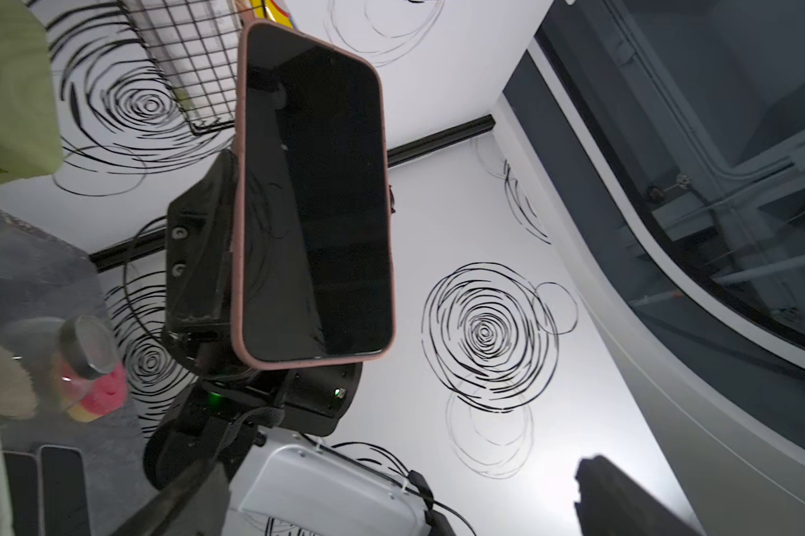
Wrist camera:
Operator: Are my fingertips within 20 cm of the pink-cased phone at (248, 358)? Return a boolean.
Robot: True
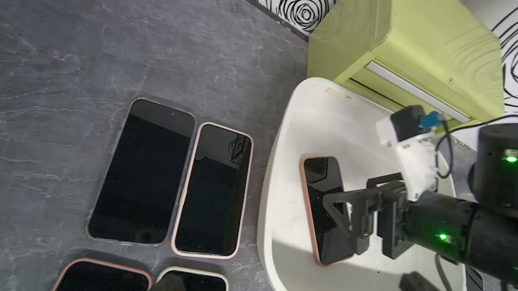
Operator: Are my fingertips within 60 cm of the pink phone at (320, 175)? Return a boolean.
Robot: True
